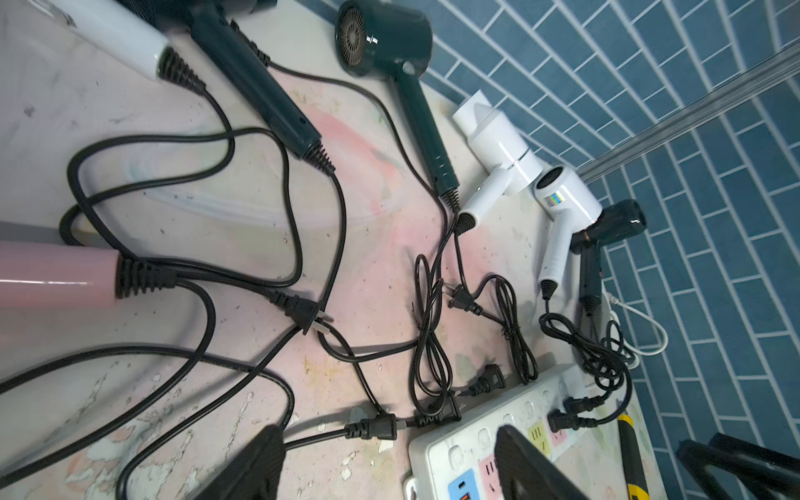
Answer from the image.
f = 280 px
Seen from the wrist camera, if the arm fetches the black plug at (462, 301) and brings it back to the gripper's starting point, is the trip back a move to the left?
A. no
B. yes

B

For the white power strip at (454, 466) to stay on its side of the gripper but get farther away, must it move right or left in the camera's view?
A. right
B. left

A

